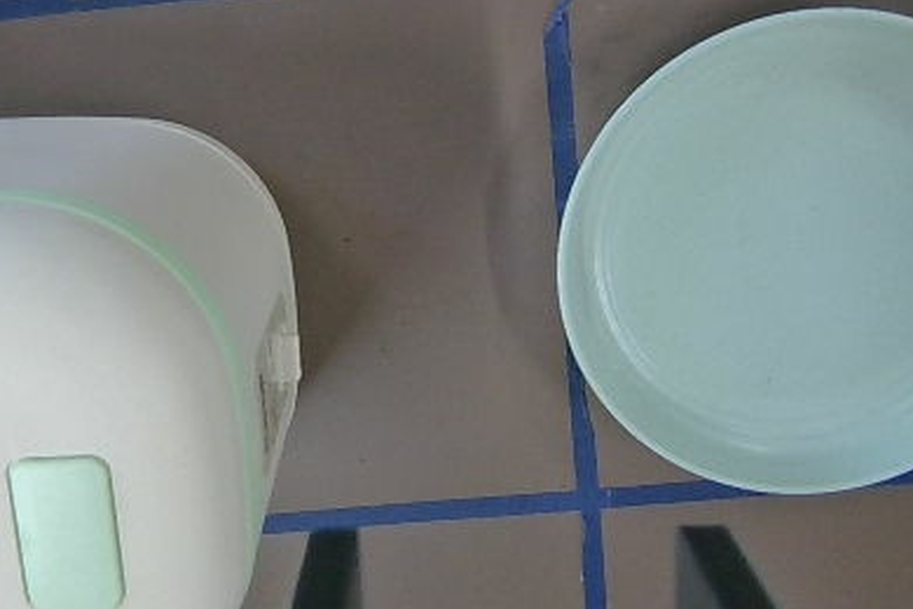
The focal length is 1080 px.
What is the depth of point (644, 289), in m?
0.438
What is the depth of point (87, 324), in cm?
27.0
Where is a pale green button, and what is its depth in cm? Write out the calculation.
Position in the image: (59, 495)
Endpoints: (19, 541), (116, 527)
Size in the image = sqrt((116 - 19)^2 + (541 - 527)^2) = 98 px
Actual size: about 2.5 cm
Distance from the camera = focal length * actual size / size in the image = 1080 * 2.5 / 98 = 27.6 cm
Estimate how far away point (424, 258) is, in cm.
45.0
